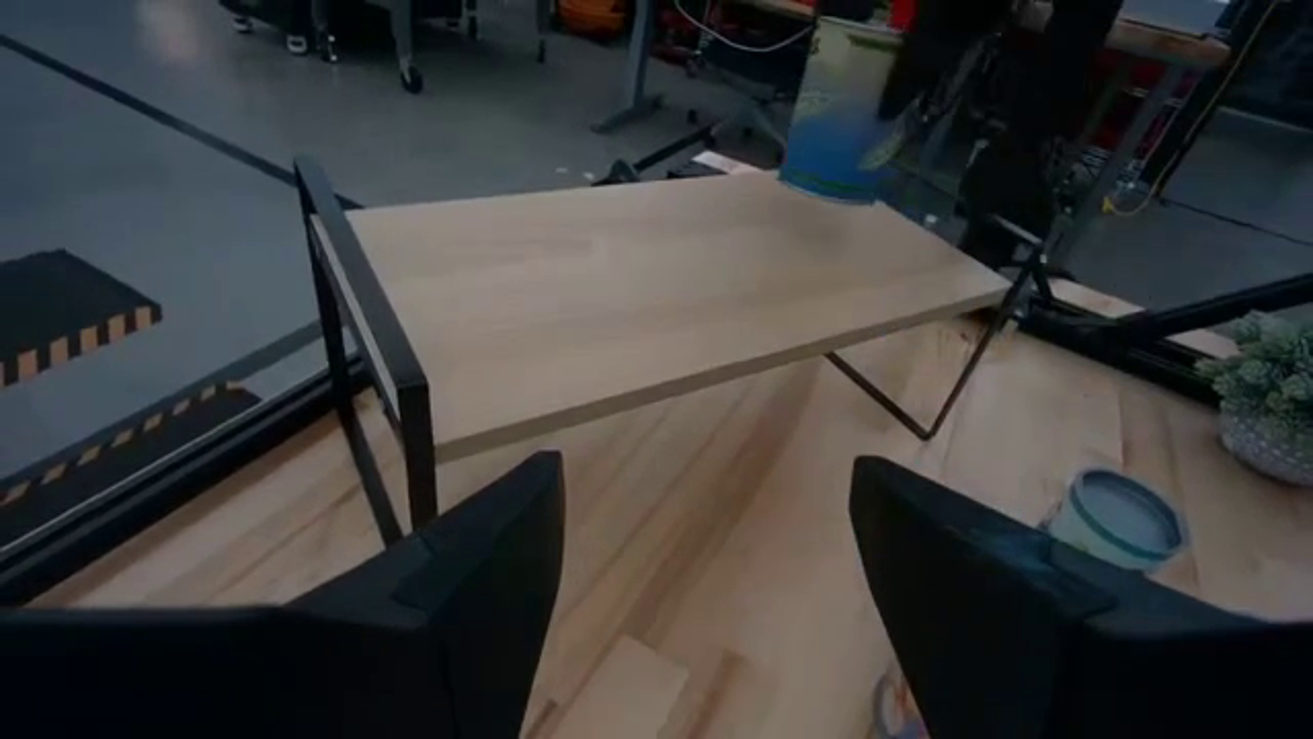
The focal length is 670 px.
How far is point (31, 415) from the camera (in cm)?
153.0
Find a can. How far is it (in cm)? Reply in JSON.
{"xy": [842, 150], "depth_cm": 39.9}
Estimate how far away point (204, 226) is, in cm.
219.5
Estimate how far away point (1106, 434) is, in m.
0.584
